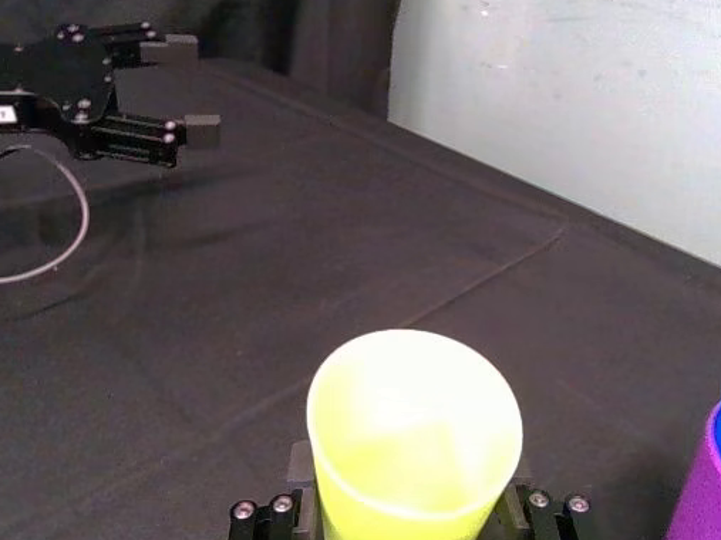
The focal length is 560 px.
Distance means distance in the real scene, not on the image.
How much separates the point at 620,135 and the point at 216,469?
2.058ft

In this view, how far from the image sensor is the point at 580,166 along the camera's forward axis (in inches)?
28.84

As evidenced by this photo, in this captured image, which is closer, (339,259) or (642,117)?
(339,259)

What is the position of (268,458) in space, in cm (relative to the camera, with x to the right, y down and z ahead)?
(-4.1, 8.4, 24.6)

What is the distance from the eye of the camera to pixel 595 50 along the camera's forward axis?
26.23 inches

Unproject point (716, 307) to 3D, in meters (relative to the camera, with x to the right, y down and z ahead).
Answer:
(0.224, 0.024, 0.345)

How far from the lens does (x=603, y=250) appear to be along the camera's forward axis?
0.396m

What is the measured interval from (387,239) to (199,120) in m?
0.158

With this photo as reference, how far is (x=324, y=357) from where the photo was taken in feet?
0.987

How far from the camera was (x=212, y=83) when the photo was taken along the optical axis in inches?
27.25

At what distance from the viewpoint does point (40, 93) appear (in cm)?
28.2

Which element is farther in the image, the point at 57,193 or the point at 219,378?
the point at 57,193

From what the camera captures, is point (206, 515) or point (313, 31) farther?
point (313, 31)

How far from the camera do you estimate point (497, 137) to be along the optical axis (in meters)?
0.825

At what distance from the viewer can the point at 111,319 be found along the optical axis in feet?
1.056

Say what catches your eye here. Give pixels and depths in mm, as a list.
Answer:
- cup [410, 461]: 183 mm

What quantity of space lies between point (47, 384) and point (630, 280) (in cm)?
35.0

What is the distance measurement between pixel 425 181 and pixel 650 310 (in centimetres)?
21.3
